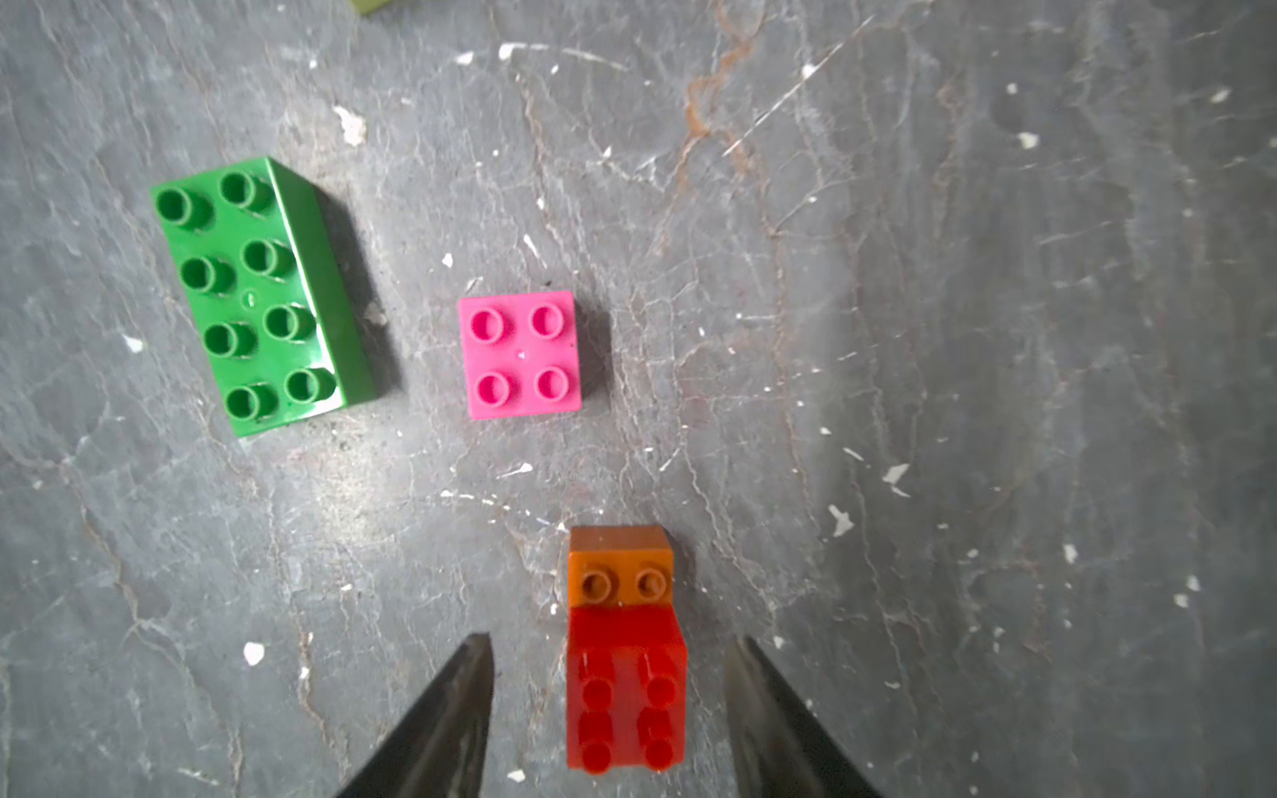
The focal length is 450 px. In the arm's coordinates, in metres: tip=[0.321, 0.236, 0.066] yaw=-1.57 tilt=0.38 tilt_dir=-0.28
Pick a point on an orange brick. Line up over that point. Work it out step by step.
Orange brick: pixel (618, 558)
Going straight down, the gripper lands at: (604, 573)
Error right in the picture ≈ 0.004 m
Error up in the picture ≈ 0.003 m
Picture right, in the arm's axes = (cos(yaw), sin(yaw)) = (cos(-1.57), sin(-1.57)) = (0.001, -1.000)
Picture up, in the arm's axes = (-sin(yaw), cos(yaw)) = (1.000, 0.001)
Move = error right × picture right + error up × picture up = 0.004 × (0.001, -1.000) + 0.003 × (1.000, 0.001) = (0.003, -0.004) m
Goal = tip + move = (0.321, 0.236) + (0.003, -0.004) = (0.324, 0.232) m
Distance to move = √(0.003² + (-0.004)²) = 0.005 m
Lined up to begin with (within 0.02 m)? 0.005 < 0.02, so yes
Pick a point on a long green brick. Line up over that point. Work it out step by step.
Long green brick: pixel (241, 223)
Going straight down, the gripper lands at: (604, 573)
Error right in the picture ≈ -0.095 m
Error up in the picture ≈ 0.091 m
Picture right, in the arm's axes = (cos(yaw), sin(yaw)) = (cos(-1.57), sin(-1.57)) = (0.001, -1.000)
Picture up, in the arm's axes = (-sin(yaw), cos(yaw)) = (1.000, 0.001)
Move = error right × picture right + error up × picture up = -0.095 × (0.001, -1.000) + 0.091 × (1.000, 0.001) = (0.091, 0.095) m
Goal = tip + move = (0.321, 0.236) + (0.091, 0.095) = (0.412, 0.331) m
Distance to move = √(0.091² + 0.095²) = 0.132 m
Lined up to begin with (within 0.02 m)? 0.132 ≥ 0.02, so no
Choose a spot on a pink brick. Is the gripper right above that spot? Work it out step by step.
Pink brick: pixel (521, 328)
Going straight down, the gripper lands at: (604, 573)
Error right in the picture ≈ -0.024 m
Error up in the picture ≈ 0.066 m
Picture right, in the arm's axes = (cos(yaw), sin(yaw)) = (cos(-1.57), sin(-1.57)) = (0.001, -1.000)
Picture up, in the arm's axes = (-sin(yaw), cos(yaw)) = (1.000, 0.001)
Move = error right × picture right + error up × picture up = -0.024 × (0.001, -1.000) + 0.066 × (1.000, 0.001) = (0.066, 0.024) m
Goal = tip + move = (0.321, 0.236) + (0.066, 0.024) = (0.387, 0.260) m
Distance to move = √(0.066² + 0.024²) = 0.070 m
Lined up (within 0.02 m)? 0.070 ≥ 0.02, so no
